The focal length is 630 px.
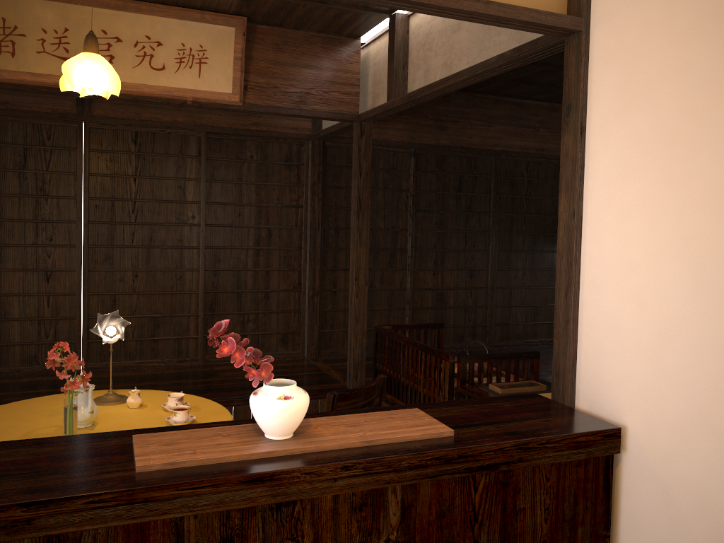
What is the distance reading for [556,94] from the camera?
6.30 metres

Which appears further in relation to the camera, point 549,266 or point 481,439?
point 549,266

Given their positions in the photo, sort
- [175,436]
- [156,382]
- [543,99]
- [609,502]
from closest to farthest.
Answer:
[175,436]
[609,502]
[156,382]
[543,99]

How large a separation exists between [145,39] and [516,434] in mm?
3296

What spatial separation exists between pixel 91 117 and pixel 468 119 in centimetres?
348

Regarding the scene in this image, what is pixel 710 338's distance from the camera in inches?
76.5

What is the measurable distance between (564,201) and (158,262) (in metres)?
3.74

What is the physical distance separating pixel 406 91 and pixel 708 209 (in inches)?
96.4

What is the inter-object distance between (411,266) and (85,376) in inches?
150

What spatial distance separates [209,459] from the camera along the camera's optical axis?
5.86ft

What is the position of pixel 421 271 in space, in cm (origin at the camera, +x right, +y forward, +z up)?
(59, 620, -18)

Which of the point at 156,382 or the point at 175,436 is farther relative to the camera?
the point at 156,382

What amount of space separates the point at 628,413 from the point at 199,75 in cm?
328

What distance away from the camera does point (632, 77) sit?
2.24 metres

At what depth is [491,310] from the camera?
21.4 feet

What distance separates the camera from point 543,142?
664 cm

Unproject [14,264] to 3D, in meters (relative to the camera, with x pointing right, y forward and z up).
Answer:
(-2.70, 4.86, -0.09)

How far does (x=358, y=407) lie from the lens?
277 centimetres

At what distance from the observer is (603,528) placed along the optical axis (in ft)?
7.35

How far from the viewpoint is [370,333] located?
6.07 metres

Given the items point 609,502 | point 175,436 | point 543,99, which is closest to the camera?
point 175,436

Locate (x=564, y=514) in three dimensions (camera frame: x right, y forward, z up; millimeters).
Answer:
(704, 2177, -907)

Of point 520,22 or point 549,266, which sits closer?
point 520,22
